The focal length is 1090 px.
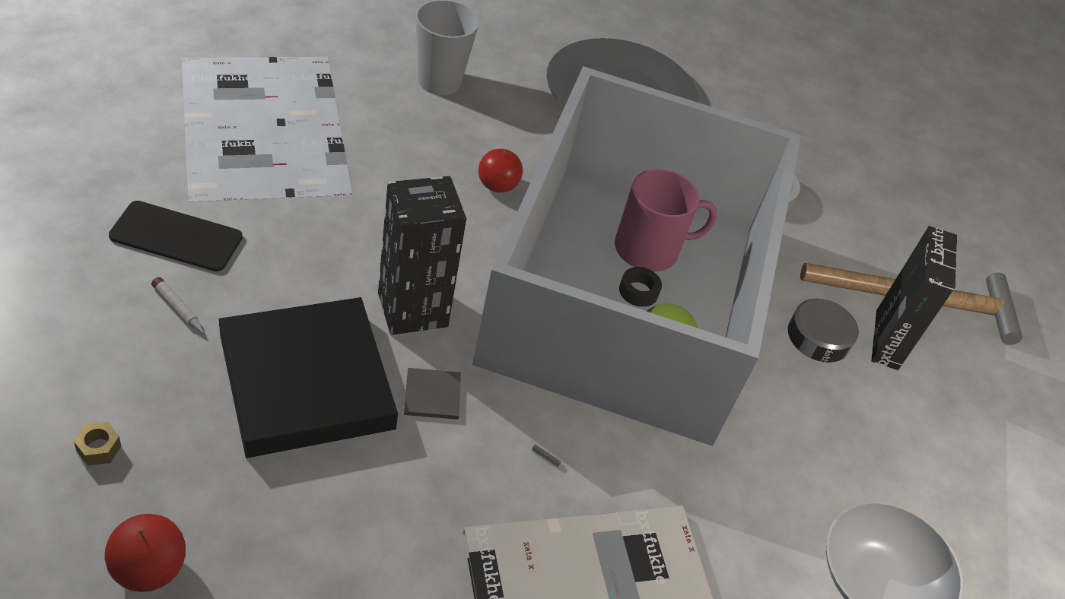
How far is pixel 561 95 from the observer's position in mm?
1646

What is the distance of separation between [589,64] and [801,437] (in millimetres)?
717

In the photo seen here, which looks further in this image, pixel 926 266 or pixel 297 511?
pixel 926 266

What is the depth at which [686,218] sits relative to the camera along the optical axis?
1.386 meters

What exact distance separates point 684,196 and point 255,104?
0.616 meters

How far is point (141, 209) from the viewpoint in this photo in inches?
53.78

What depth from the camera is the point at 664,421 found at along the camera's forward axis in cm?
127.5

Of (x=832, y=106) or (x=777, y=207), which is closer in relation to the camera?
(x=777, y=207)

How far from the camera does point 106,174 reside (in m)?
1.406

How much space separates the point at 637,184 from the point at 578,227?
10.7cm

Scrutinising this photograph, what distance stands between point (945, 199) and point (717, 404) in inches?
25.94

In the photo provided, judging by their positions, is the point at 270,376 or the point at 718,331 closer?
the point at 270,376

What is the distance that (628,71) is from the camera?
1.730 m

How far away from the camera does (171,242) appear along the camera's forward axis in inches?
52.69

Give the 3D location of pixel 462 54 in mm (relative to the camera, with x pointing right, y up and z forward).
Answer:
(-101, 353, 1566)

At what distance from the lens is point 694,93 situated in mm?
1701

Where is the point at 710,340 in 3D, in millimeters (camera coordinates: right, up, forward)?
(189, -44, 1160)
